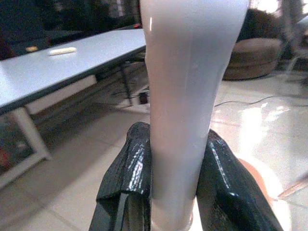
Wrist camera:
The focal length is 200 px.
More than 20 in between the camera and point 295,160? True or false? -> True.
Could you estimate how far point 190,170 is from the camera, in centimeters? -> 7.3 cm.
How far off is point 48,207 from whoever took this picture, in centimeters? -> 93.5 cm.
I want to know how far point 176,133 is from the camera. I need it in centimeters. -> 6.4 cm.
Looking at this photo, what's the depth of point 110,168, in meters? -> 0.069 m.
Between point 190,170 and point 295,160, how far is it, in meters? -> 1.188 m.
